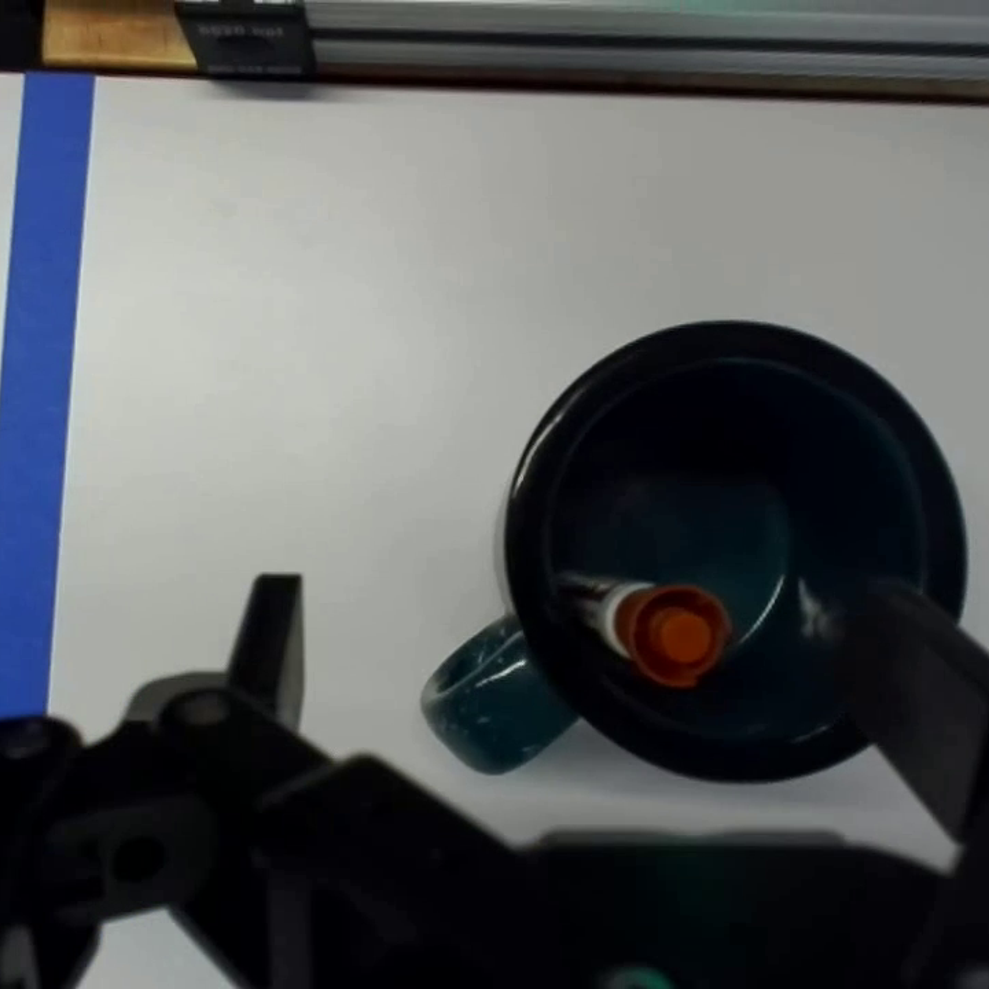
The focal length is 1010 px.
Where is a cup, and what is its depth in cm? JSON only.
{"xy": [735, 475], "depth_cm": 30.4}
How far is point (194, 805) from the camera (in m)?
0.109
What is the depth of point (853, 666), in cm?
15.7
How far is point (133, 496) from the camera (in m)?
0.327
